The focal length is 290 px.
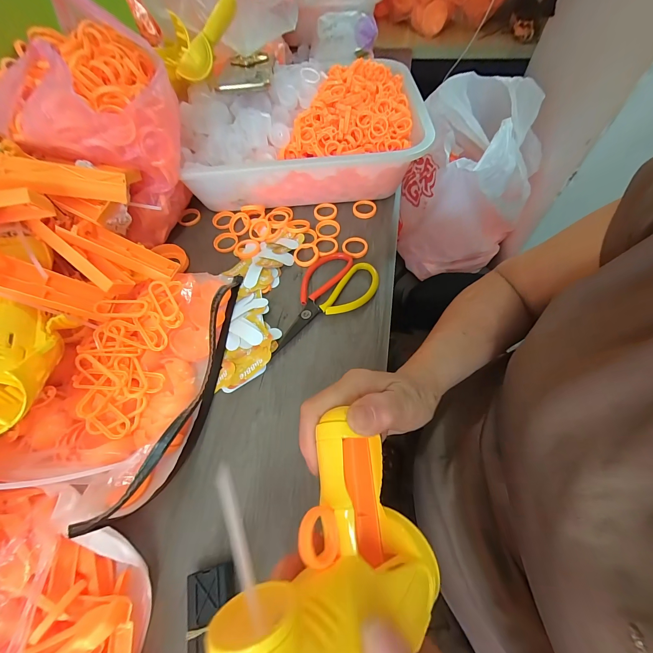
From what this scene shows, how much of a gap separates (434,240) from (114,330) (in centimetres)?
54.3

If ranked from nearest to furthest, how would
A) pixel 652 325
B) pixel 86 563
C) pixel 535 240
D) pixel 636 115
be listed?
1. pixel 652 325
2. pixel 86 563
3. pixel 636 115
4. pixel 535 240

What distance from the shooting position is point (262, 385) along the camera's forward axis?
12.45 inches

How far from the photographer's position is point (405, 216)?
2.052 ft

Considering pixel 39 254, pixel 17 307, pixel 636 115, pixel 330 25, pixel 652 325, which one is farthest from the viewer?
pixel 330 25

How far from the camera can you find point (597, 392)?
0.169 metres

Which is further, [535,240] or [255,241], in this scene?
[535,240]

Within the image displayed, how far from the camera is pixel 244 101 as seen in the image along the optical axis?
41.0 cm

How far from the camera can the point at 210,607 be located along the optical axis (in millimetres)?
212

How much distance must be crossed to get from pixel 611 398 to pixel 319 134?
441mm

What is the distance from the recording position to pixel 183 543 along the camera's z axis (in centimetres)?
24.6

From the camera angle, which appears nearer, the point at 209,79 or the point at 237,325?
the point at 237,325

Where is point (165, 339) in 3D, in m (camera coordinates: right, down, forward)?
(-0.167, 0.013, 0.303)

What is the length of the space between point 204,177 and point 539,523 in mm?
464

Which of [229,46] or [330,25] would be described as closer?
[229,46]

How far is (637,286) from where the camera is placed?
16.9 centimetres

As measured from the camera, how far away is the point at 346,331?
340mm

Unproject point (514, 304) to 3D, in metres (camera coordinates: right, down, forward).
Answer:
(0.181, -0.021, 0.280)

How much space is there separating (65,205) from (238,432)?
0.288 metres

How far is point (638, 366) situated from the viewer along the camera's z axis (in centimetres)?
15.5

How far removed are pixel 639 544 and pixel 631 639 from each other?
0.038m

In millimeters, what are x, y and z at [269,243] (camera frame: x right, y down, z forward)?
(-80, -116, 410)

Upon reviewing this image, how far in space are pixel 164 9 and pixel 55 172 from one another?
0.335 metres
